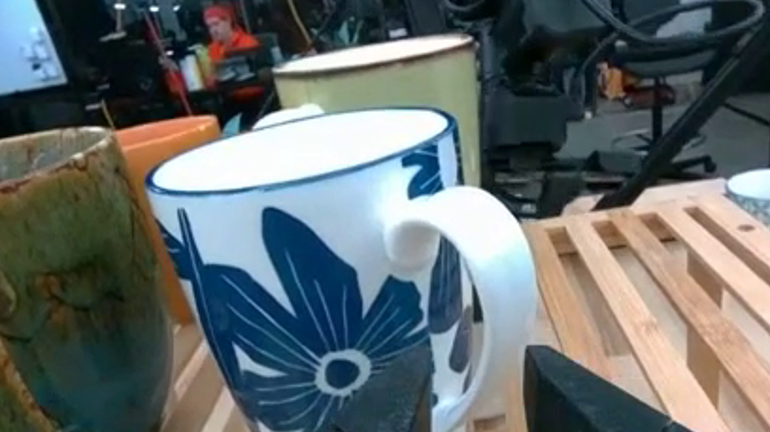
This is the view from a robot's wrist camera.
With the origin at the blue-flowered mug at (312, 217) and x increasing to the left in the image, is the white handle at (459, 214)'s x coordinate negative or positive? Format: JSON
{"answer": "negative"}
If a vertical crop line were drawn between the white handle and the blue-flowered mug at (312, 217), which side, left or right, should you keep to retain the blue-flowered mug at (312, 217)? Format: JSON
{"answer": "left"}
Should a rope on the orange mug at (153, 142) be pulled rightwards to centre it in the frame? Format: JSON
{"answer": "yes"}
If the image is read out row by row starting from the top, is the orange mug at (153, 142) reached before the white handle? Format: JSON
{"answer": "yes"}
